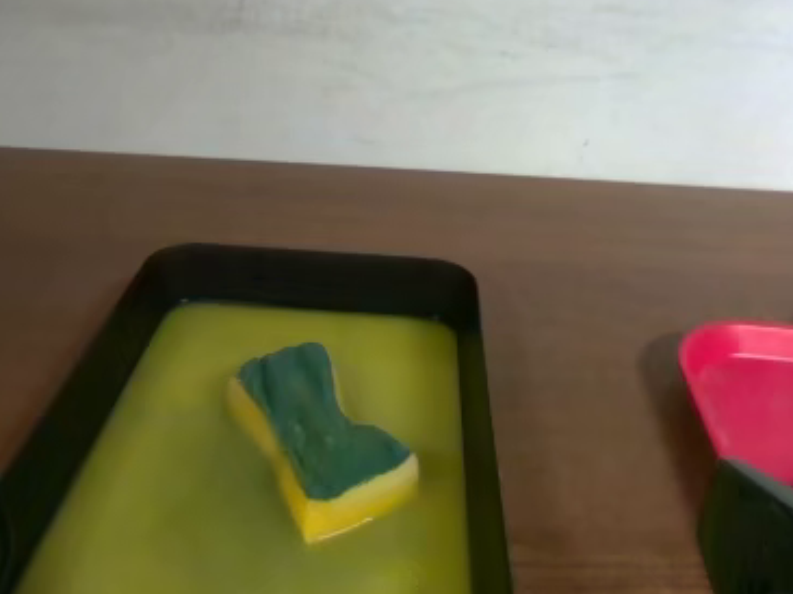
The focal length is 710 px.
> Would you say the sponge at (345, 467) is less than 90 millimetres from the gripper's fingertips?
No
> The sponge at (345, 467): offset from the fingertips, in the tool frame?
Left: 6 millimetres, down: 132 millimetres and forward: 147 millimetres
